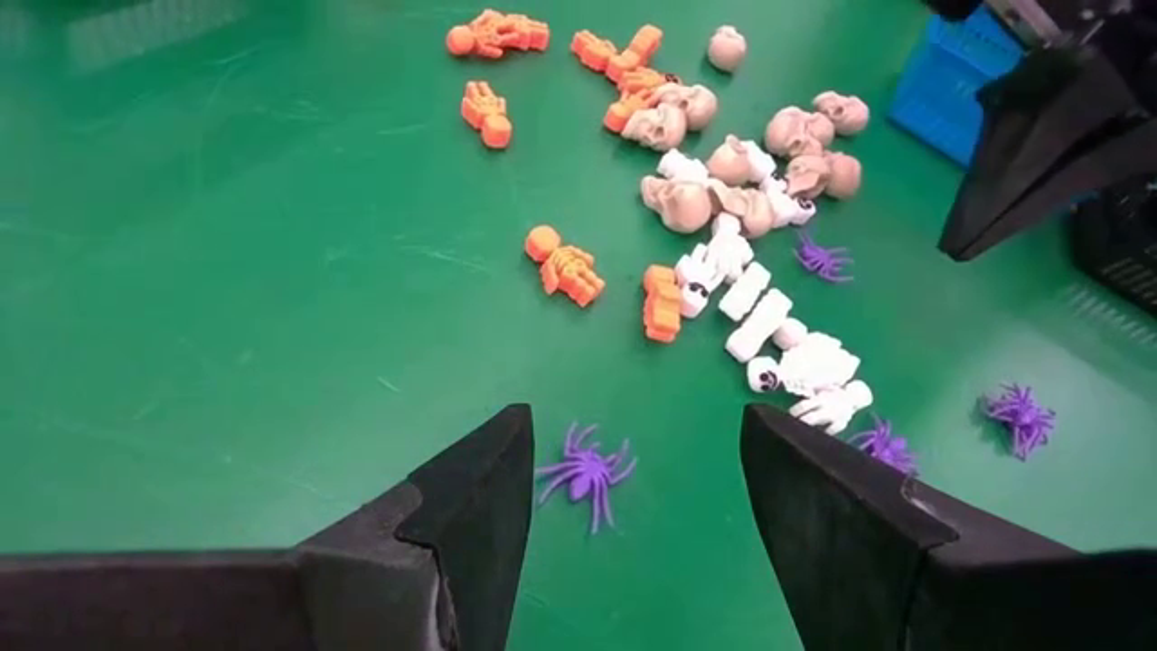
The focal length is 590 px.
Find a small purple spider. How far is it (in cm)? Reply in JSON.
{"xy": [1009, 407], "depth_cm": 26.7}
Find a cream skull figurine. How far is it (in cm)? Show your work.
Location: (845, 109)
Opposite edges: (826, 93), (862, 129)
Span in pixels = sqrt((862 - 826)^2 + (129 - 93)^2) = 51 px
Actual span ≈ 2.9 cm
Distance = focal length * actual span / span in pixels = 590 * 2.9 / 51 = 33.5 cm
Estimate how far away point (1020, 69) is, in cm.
23.4
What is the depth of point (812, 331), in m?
0.25
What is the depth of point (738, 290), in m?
0.24
